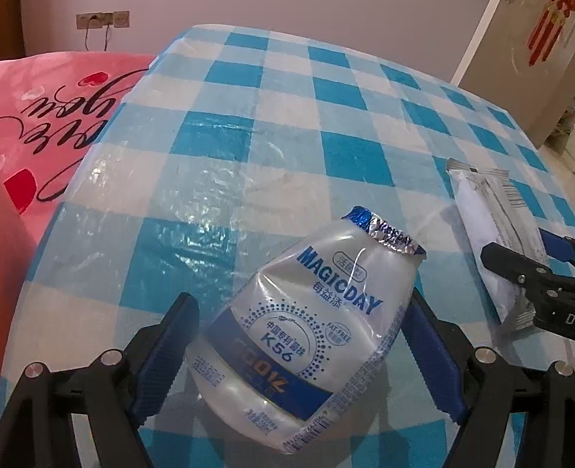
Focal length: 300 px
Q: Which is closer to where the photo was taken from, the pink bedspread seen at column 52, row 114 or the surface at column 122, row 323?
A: surface at column 122, row 323
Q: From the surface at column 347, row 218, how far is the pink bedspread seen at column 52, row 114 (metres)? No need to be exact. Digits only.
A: 0.49
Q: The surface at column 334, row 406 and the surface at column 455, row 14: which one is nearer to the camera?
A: surface at column 334, row 406
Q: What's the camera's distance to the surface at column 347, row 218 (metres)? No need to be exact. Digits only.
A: 0.11
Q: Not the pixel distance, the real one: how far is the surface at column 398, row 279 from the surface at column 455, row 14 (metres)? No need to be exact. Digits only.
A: 1.57
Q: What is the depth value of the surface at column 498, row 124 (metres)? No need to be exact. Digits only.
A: 0.39
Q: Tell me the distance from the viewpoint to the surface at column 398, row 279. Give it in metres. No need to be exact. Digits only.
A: 0.10
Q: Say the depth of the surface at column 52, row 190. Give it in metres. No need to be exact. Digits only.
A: 0.28
